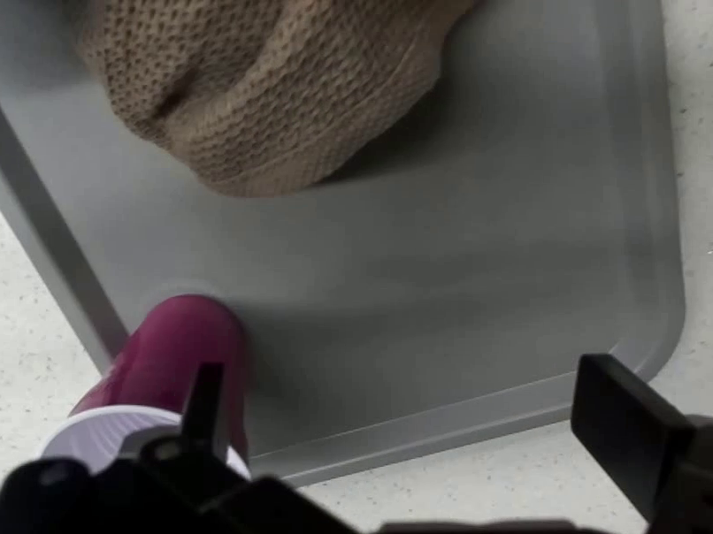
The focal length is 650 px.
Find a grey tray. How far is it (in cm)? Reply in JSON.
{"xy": [469, 283], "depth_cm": 34.4}
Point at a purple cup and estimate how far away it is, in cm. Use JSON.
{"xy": [177, 354], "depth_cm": 29.0}
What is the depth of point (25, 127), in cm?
31.1
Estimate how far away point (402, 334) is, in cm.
36.2
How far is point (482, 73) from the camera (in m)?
0.291
